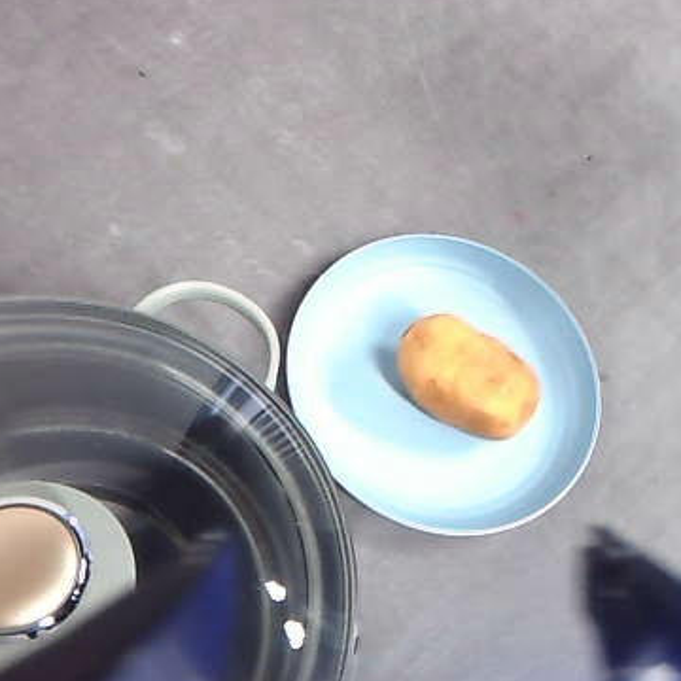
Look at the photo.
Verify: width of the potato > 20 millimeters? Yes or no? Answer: Yes
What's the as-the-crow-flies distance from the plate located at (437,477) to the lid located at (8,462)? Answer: 241 millimeters
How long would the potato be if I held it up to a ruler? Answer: 91 millimeters
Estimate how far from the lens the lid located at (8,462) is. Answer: 379 millimeters
